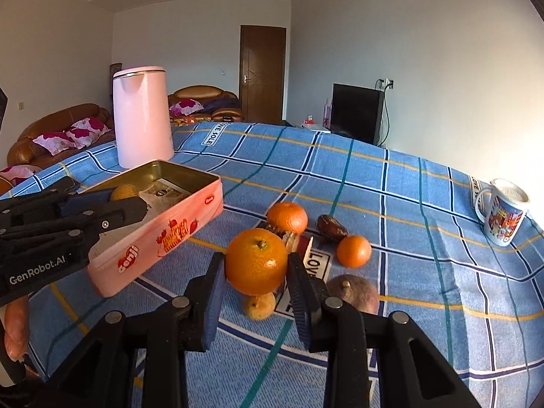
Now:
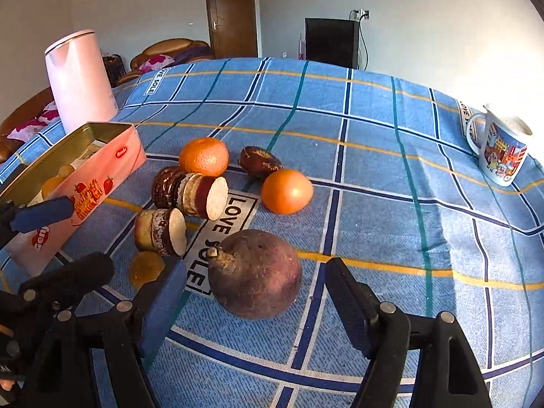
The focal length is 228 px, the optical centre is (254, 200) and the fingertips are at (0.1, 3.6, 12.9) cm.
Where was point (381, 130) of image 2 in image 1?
[410, 205]
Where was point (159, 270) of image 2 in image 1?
[273, 302]
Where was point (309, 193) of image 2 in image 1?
[369, 253]
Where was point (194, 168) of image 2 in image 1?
[285, 227]
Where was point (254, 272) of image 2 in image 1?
[360, 298]
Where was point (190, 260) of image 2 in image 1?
[288, 297]
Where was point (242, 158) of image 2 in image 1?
[319, 224]
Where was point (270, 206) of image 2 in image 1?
[343, 261]
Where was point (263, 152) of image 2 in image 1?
[334, 220]
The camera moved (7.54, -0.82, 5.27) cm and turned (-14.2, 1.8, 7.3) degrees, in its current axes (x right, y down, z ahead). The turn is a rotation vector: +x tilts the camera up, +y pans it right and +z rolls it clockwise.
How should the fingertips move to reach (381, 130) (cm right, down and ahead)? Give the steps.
Match in image 1: (410, 205)
Lens distortion: too large to triangulate
Depth ~ 26.8 cm
Right of the camera ~ 17.5 cm
Down from the camera ~ -9.7 cm
From the fingertips = (right, down, depth) - fingertips = (17.5, -9.7, 26.8) - (0.1, 3.6, 12.9) = (17.4, -13.3, 13.9) cm
Between the fingers? no
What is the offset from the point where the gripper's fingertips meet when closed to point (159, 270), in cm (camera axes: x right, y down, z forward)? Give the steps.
Match in image 1: (273, 302)
Lens distortion: too large to triangulate
Depth ~ 12.5 cm
Right of the camera ~ -5.7 cm
Down from the camera ~ 4.3 cm
From the fingertips = (right, down, depth) - fingertips = (-5.7, 4.3, 12.5) - (0.1, 3.6, 12.9) = (-5.8, 0.7, -0.4) cm
Between the fingers? no
